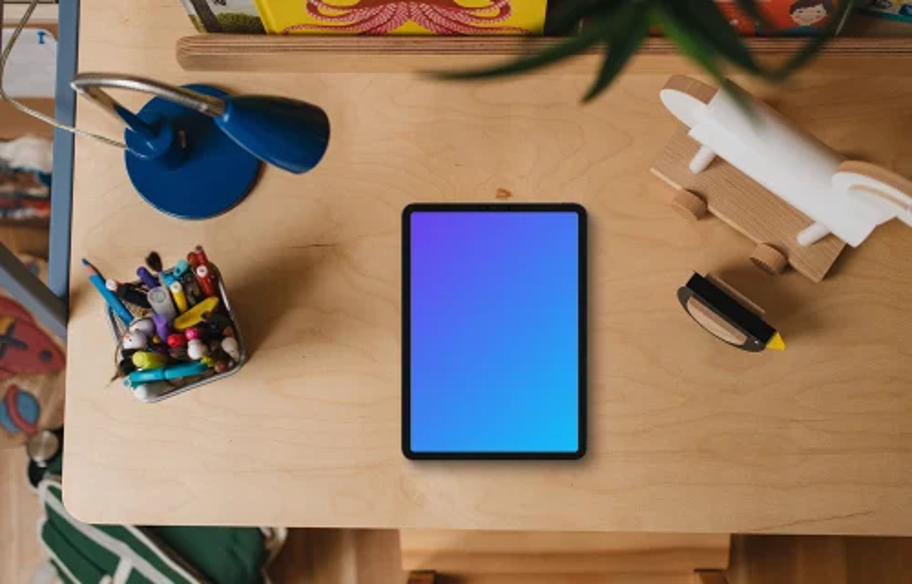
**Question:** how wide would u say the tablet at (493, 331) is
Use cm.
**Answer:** Maybe 17.1 cm.

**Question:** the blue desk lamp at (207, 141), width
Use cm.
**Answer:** 12.3 cm, roughly.

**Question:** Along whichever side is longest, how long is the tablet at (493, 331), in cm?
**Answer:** It comes to about 24.1 cm.

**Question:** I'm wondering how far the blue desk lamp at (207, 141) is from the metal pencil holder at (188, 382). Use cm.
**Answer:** 23.2 cm or so.

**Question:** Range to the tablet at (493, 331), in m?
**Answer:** It's roughly 1.227 m from the lens.

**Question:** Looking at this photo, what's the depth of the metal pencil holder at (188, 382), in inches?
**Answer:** Estimated at 46.8 in.

